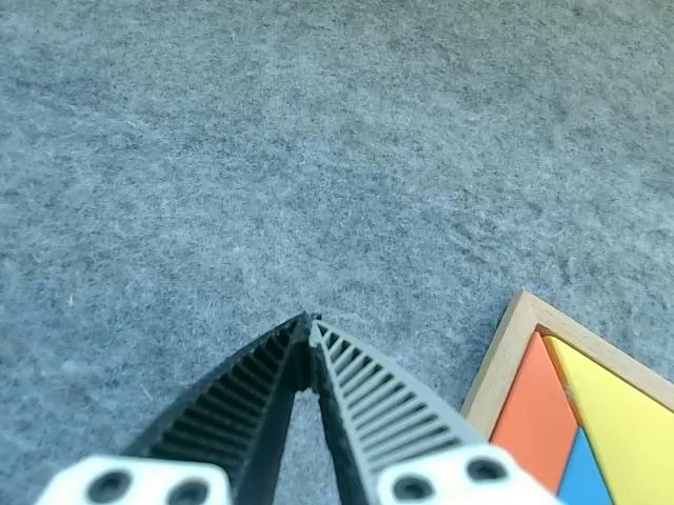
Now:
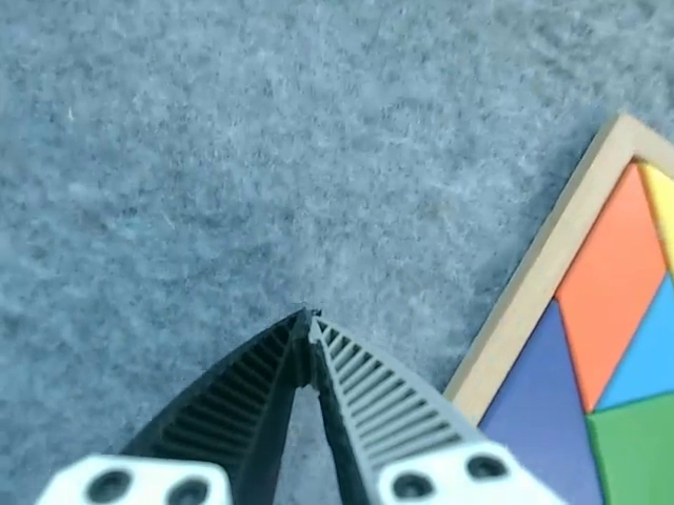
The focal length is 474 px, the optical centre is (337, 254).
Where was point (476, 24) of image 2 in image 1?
[406, 223]
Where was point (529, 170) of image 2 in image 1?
[456, 339]
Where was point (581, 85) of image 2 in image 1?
[492, 269]
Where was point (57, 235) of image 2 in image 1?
[43, 403]
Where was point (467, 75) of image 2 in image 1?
[401, 261]
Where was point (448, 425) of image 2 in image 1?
on the gripper
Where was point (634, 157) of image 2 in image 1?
[538, 326]
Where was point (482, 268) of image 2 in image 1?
hidden
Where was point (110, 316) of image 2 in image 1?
hidden
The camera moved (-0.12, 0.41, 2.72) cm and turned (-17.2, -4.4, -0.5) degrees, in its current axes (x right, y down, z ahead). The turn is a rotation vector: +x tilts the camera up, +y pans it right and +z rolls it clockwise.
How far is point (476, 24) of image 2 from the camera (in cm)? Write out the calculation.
Same point in image 1: (406, 223)
Lens distortion: small
With the camera's turn undone = (406, 223) rotated by (17.2, 4.4, 0.5) degrees = (451, 72)
Parallax in y = 72 − 24 = 48 px
Pixels from centre = 72 − 254 = -182 px
Depth = (focal length × move down − pixels from centre × move ahead) ÷ parallax = (474 × 0.41 − (-182) × 2.72) ÷ 48 = (194.34 − (-495.04)) ÷ 48 = 689.38 ÷ 48 = 14.4 cm
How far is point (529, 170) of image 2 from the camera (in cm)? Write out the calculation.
Same point in image 1: (456, 339)
Lens distortion: small
With the camera's turn undone = (456, 339) rotated by (17.2, 4.4, 0.5) degrees = (494, 197)
Parallax in x = 494 − 529 = -35 px
Pixels from centre = 494 − 337 = 157 px
Depth = (focal length × move right − pixels from centre × move ahead) ÷ parallax = (474 × (-0.12) − 157 × 2.72) ÷ (-35) = (-56.88 − 427.04) ÷ (-35) = -483.92 ÷ (-35) = 13.8 cm
